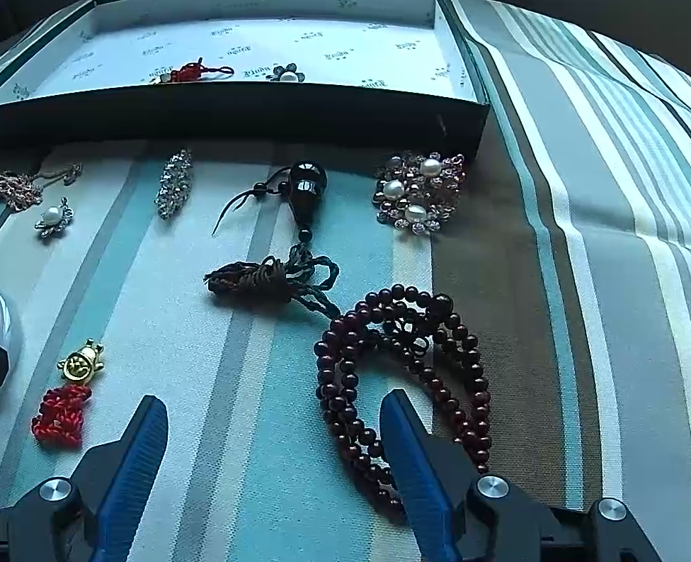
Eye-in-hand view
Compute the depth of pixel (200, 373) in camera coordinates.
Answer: 143 millimetres
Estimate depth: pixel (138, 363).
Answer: 143 millimetres
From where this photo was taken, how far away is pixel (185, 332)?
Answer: 152 millimetres
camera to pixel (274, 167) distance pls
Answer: 205 millimetres
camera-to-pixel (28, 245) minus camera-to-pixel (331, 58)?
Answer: -108 millimetres
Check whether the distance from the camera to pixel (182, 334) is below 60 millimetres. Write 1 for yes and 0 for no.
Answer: 0
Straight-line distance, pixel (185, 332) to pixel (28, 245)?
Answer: 105 millimetres
